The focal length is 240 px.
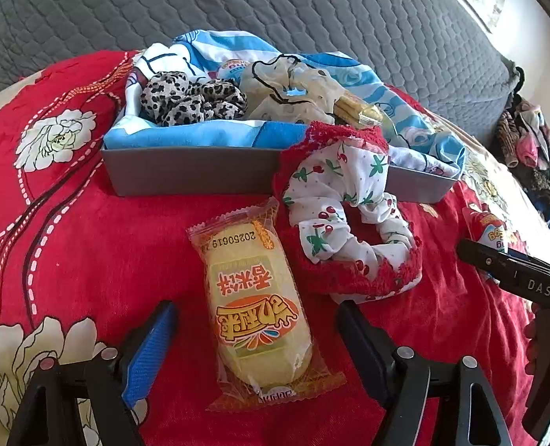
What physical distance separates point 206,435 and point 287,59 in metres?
0.282

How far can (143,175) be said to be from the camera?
0.430ft

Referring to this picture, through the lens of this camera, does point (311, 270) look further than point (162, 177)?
No

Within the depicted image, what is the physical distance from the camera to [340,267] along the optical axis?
112 millimetres

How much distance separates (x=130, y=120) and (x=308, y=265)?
0.461 feet

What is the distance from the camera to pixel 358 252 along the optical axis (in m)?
0.112

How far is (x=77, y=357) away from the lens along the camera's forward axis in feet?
0.245

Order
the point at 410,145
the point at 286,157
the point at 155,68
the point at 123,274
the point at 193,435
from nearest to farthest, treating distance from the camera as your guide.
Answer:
the point at 193,435 < the point at 123,274 < the point at 286,157 < the point at 155,68 < the point at 410,145

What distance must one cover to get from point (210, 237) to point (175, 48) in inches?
9.63

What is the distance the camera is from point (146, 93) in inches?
5.64

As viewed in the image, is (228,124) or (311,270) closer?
(311,270)

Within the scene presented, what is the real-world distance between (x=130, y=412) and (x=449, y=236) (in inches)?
9.99

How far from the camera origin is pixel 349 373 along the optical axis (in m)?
0.099

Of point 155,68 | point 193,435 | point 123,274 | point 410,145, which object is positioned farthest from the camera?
point 410,145

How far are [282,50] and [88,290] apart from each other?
0.593 meters

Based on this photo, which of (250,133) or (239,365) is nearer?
(239,365)

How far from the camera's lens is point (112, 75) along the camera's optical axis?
0.230m

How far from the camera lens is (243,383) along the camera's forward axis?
8.1 centimetres

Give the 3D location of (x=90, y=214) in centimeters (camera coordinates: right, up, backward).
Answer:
(-11.6, 0.7, -12.1)

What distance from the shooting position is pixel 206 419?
7.7cm

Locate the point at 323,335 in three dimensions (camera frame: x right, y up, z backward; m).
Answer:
(0.025, -0.056, -0.110)

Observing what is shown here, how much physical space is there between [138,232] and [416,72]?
2.845 ft

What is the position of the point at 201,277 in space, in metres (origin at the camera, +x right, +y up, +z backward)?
(-0.038, -0.028, -0.119)
